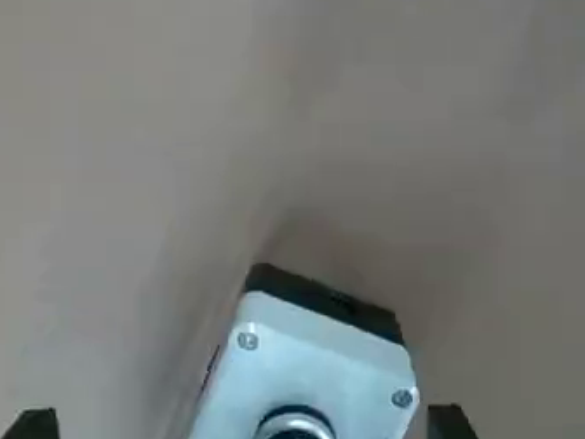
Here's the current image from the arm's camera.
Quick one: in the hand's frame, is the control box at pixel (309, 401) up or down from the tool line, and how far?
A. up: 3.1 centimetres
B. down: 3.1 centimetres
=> B
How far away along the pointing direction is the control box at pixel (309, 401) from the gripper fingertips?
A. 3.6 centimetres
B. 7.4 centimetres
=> B
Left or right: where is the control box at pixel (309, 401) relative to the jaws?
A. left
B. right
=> B
